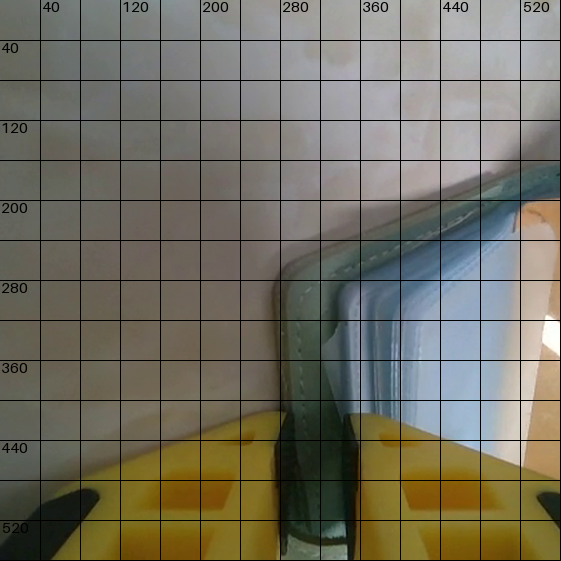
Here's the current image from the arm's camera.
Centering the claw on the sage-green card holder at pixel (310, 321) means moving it 0.1 cm left and 2.3 cm up.
